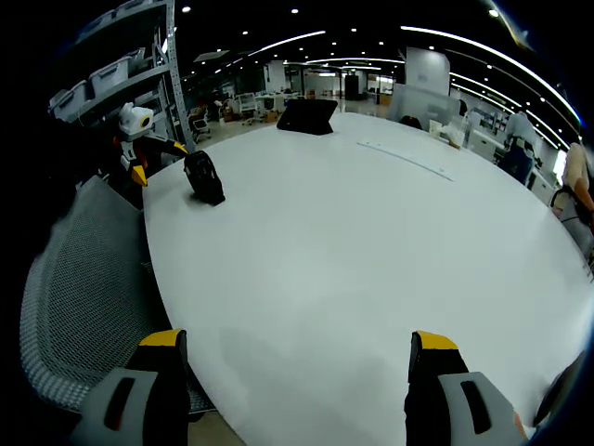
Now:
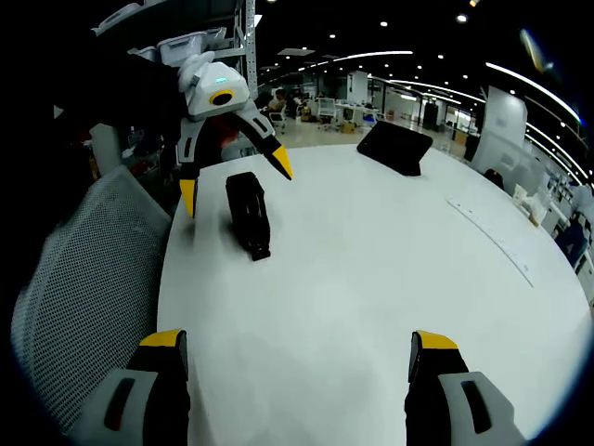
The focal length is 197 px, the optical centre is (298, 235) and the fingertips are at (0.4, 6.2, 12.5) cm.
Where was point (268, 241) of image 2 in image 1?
[222, 190]
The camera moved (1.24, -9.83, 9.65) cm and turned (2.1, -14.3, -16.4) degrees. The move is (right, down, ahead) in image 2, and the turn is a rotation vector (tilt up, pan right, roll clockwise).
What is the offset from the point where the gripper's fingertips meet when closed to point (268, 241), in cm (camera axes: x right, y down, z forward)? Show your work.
Same point in image 1: (222, 190)
Lens distortion: too large to triangulate
Depth by eye ≈ 25.2 cm
Right of the camera = (x - centre x) · depth / focal length = (268 - 298) · 25.2 / 197 = -3.8 cm
Down from the camera = (y - centre y) · depth / focal length = (241 - 235) · 25.2 / 197 = 0.8 cm
From the fingertips = (right, down, depth) - fingertips = (-3.8, 0.8, 25.2) - (0.4, 6.2, 12.5) = (-4.2, -5.4, 12.7) cm
Is that point where the fingertips would close? no
